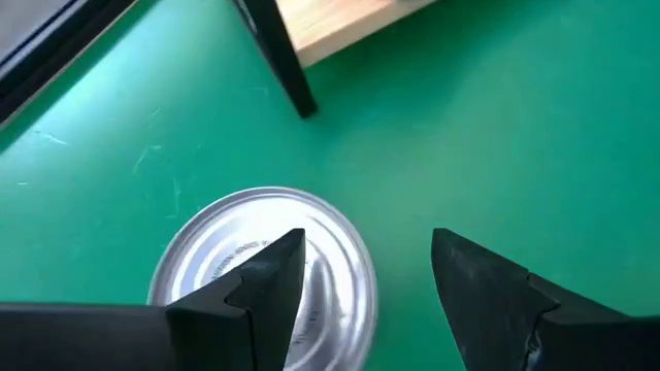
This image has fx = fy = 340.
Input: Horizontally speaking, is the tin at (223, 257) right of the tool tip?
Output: no
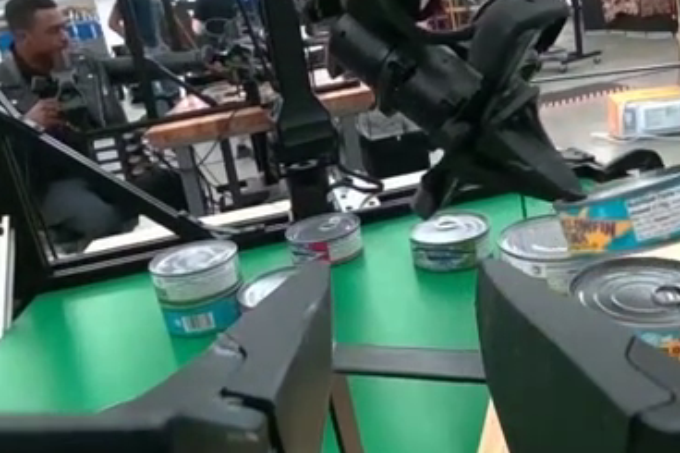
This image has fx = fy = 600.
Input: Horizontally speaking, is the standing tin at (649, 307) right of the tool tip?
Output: yes
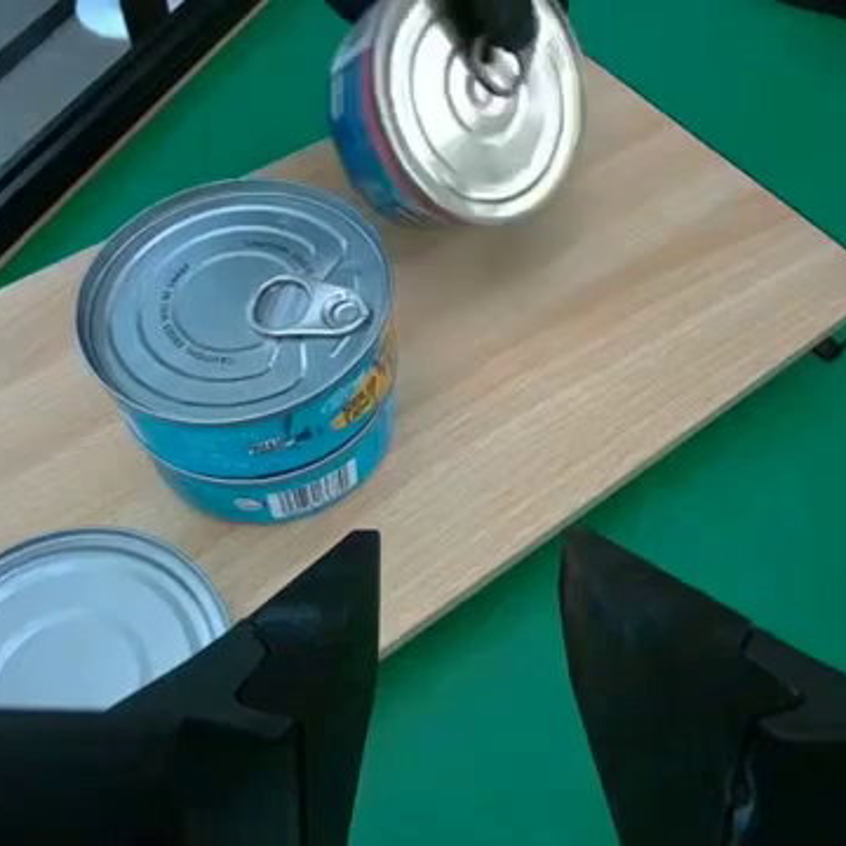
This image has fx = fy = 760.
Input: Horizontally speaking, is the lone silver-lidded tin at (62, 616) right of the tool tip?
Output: no
